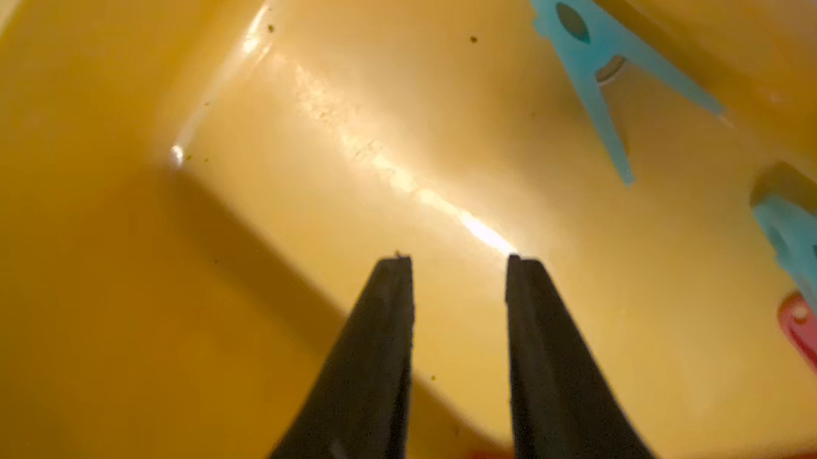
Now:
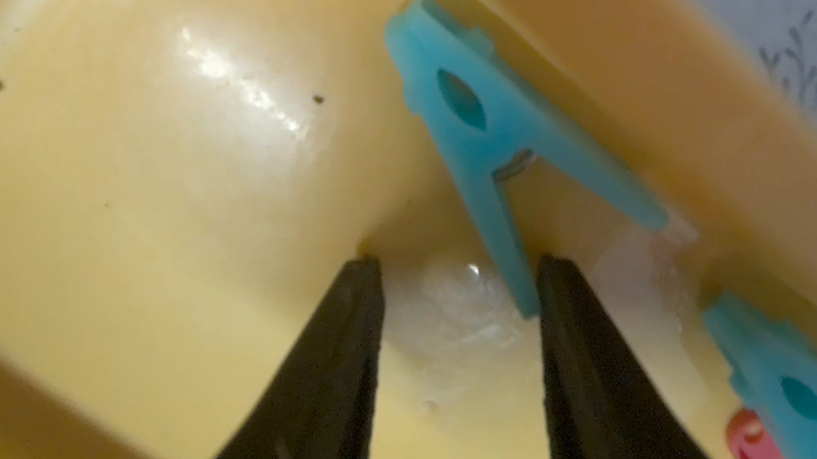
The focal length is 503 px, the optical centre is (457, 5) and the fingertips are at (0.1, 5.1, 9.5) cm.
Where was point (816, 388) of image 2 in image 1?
out of view
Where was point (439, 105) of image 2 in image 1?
[558, 26]
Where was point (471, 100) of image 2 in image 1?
[579, 23]
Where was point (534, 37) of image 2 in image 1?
out of view
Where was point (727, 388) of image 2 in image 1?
[774, 261]
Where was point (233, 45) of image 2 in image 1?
[420, 2]
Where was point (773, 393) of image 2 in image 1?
[808, 258]
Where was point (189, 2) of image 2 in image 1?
out of view
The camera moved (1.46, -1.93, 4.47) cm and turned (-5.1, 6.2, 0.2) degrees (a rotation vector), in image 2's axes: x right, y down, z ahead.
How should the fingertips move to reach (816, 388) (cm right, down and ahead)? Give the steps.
Same point in image 1: out of view, so can't triangulate
Depth ≈ 9.1 cm
Right of the camera ≈ 6.5 cm
Down from the camera ≈ 6.5 cm
From the fingertips = (right, down, depth) - fingertips = (6.5, 6.5, 9.1) - (0.1, 5.1, 9.5) = (6.4, 1.4, -0.4) cm
Between the fingers? no
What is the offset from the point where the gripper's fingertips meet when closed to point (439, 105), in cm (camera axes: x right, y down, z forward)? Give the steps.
Same point in image 1: (558, 26)
Lens distortion: small
With the camera's turn undone = (558, 26) rotated by (5.1, -6.2, -0.2) degrees = (502, -19)
Shift in y = -19 - 105 = -124 px
Pixels from centre = -19 - 5 = -24 px
Depth = (focal length · move down - pixels from centre · move ahead) / shift = (503 · (-1.93) - (-24) · 4.47) / (-124) = (-970.79 - (-107.28)) / (-124) = -863.51 / (-124) = 7.0 cm
Right of the camera = (x - centre x) · depth / focal length = (439 - 457) · 7.0 / 503 = -0.3 cm
Down from the camera = (y - centre y) · depth / focal length = (105 - 5) · 7.0 / 503 = 1.4 cm
From the fingertips = (right, down, depth) - fingertips = (-0.3, 1.4, 7.0) - (0.1, 5.1, 9.5) = (-0.4, -3.7, -2.5) cm
Between the fingers? no
